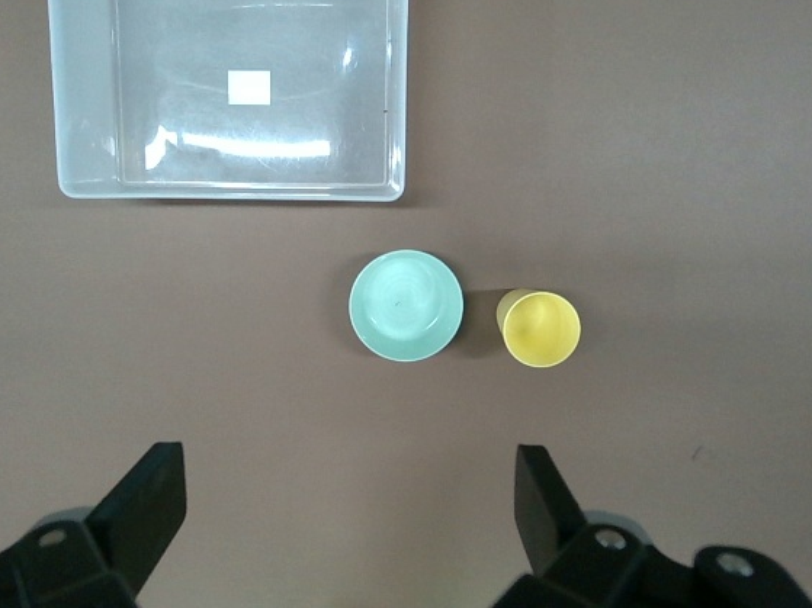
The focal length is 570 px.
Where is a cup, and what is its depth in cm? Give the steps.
Position in the image: (542, 328)
Opposite edges: (498, 328), (580, 328)
Apparent size = 580 - 498 = 82 px
Actual size ≈ 8.4 cm
Distance = focal length * actual size / apparent size = 570 * 8.4 / 82 = 58.4 cm
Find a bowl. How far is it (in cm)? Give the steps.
Position in the image: (407, 304)
Opposite edges: (349, 306), (464, 306)
Apparent size = 464 - 349 = 115 px
Actual size ≈ 12.5 cm
Distance = focal length * actual size / apparent size = 570 * 12.5 / 115 = 62.0 cm
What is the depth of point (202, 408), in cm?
65.0
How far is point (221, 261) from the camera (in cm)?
62.9
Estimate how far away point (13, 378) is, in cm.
64.2
